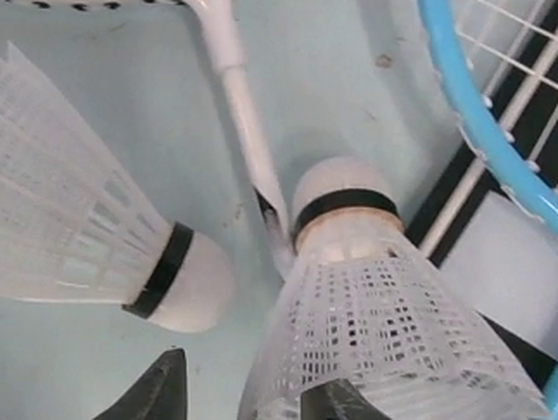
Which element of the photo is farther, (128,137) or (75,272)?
(128,137)

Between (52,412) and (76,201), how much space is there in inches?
2.75

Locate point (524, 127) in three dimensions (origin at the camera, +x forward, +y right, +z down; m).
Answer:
(0.174, 0.061, -0.020)

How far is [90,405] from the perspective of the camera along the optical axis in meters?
0.18

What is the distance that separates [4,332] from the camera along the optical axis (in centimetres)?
18.6

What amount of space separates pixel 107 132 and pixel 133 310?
51 millimetres

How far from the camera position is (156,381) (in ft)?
0.40

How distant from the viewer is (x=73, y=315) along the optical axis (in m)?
0.19

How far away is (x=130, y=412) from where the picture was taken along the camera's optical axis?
0.341 ft

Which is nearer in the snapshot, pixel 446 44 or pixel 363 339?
pixel 363 339

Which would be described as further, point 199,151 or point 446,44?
point 199,151

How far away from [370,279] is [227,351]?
5.5 cm

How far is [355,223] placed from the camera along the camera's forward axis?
16.2 centimetres

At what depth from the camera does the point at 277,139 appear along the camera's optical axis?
0.18 meters

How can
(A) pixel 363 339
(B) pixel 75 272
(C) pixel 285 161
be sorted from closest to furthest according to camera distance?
(A) pixel 363 339 → (B) pixel 75 272 → (C) pixel 285 161

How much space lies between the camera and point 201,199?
0.604 ft

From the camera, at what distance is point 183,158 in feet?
0.61

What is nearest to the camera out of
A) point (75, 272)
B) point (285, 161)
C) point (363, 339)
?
point (363, 339)

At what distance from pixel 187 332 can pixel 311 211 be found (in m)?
0.05

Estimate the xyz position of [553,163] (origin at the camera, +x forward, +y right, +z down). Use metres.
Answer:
(0.173, 0.068, -0.011)

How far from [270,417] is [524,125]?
97 mm

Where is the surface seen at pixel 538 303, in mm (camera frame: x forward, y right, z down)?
(170, 65, 24)

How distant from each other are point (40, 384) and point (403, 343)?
110 mm
